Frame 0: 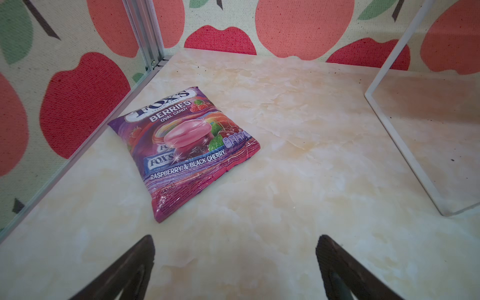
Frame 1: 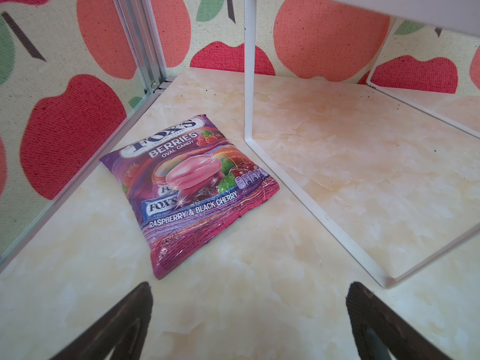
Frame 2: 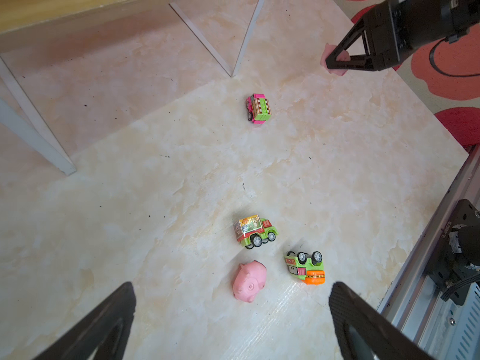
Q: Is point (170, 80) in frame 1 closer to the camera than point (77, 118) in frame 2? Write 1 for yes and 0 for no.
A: 0
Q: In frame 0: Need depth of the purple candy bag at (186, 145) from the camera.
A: 17.7 cm.
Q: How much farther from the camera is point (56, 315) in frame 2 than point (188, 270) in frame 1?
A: 3.2 cm.
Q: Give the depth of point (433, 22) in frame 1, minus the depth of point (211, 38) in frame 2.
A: -29.7 cm.
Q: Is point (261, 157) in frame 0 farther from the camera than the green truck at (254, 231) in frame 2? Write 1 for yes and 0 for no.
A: 0
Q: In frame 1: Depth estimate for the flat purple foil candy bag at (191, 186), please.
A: 18.3 cm.
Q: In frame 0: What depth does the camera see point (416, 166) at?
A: 20.5 cm.
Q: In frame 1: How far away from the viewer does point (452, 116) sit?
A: 30.1 cm.
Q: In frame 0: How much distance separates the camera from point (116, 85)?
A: 33.3 cm.
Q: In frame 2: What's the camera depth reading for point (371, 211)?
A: 35.9 cm.
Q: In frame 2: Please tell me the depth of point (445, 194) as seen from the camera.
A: 43.7 cm.
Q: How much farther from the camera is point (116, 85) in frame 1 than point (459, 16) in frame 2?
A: 15.5 cm.
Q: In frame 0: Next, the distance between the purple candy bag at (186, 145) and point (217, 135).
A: 3.5 cm.
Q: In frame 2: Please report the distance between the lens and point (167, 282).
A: 23.9 cm.
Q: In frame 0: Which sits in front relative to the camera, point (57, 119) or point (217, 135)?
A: Point (217, 135).
